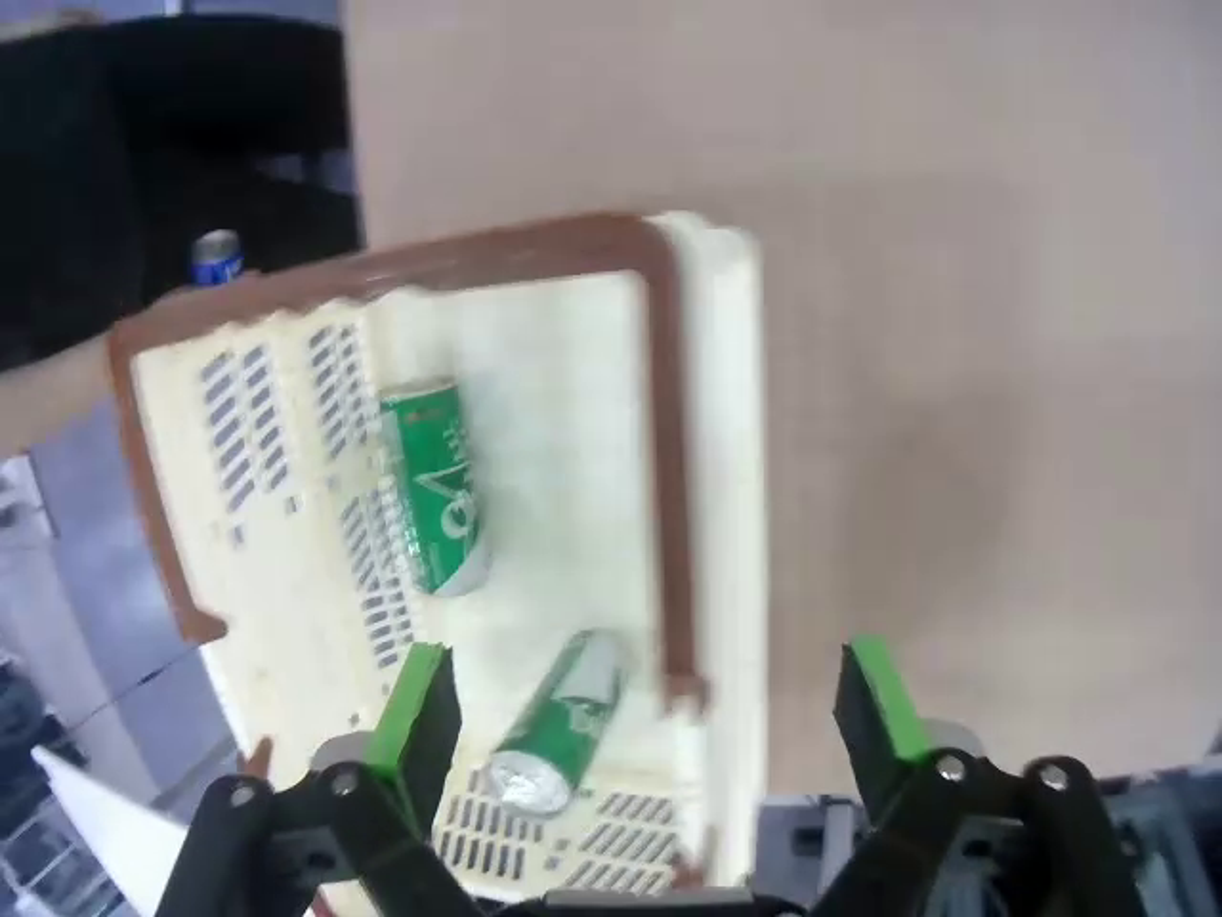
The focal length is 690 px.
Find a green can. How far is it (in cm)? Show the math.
Position in the image: (422, 415)
Edges: (400, 496), (473, 482)
Size in pixels = √((473 − 400)² + (496 − 482)²) = 74 px
True size ≈ 4.4 cm
Depth = focal length × true size / size in pixels = 690 × 4.4 / 74 = 41.0 cm
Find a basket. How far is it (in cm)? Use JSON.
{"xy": [604, 333], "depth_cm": 38.7}
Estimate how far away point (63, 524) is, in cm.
207.7
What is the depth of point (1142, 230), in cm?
27.7
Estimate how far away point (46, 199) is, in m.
0.442
